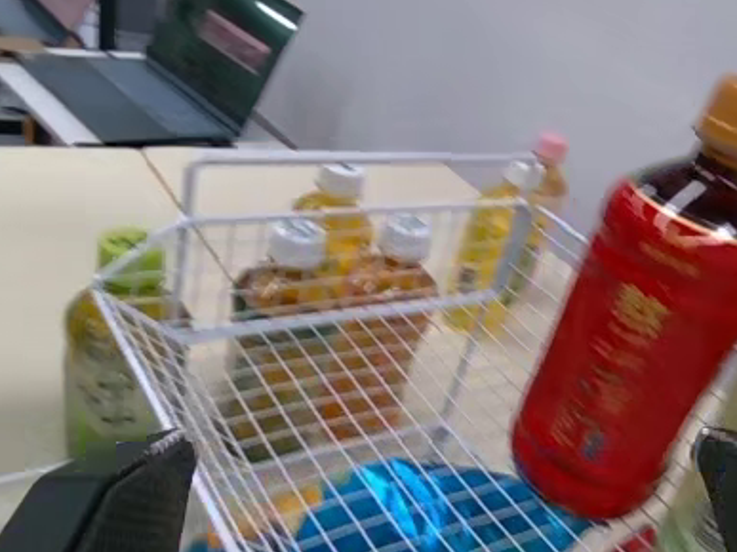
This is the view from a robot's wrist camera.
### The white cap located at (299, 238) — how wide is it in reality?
0.028 m

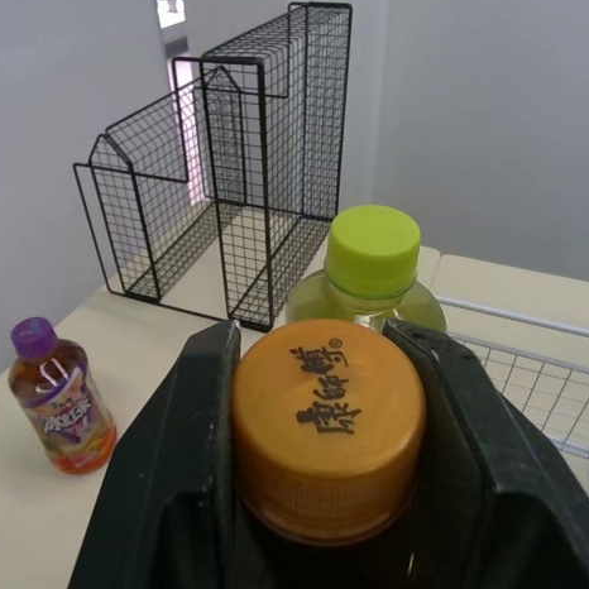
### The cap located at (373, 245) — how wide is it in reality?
0.027 m

